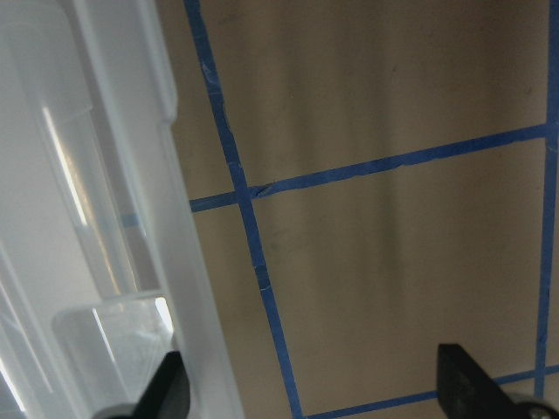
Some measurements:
Input: Could you figure out which of the spot at pixel column 217, row 231 and the spot at pixel column 448, row 365 is farther away? Answer in a sentence.
Output: The spot at pixel column 217, row 231 sits farther back.
Input: Estimate the distance between the camera and the spot at pixel column 310, row 83. [cm] Round it. Tell me briefly.
Output: Looks like 28 centimetres.
Input: Need depth of the spot at pixel column 287, row 135 from the camera. [cm] Round it. Answer in a sentence.
Output: Its depth is about 29 centimetres.
Input: From the camera, how far is the spot at pixel column 455, row 281? [cm] Round it. Tell me briefly.
Output: Approximately 35 centimetres.
Input: what is distance between the spot at pixel column 455, row 281 and the spot at pixel column 310, row 83
[cm] Round it. Tell me briefly.
Output: About 21 centimetres, straight-line.
Input: If I'm looking through this camera, how far away is the spot at pixel column 327, row 291? [cm] Round it. Answer in a sentence.
Output: The spot at pixel column 327, row 291 sits about 34 centimetres away.
Input: Not the pixel distance, the real one: how far is the spot at pixel column 327, row 291 from the spot at pixel column 545, row 212? [cm] Round it. Tell me briefly.
Output: Just about 19 centimetres.
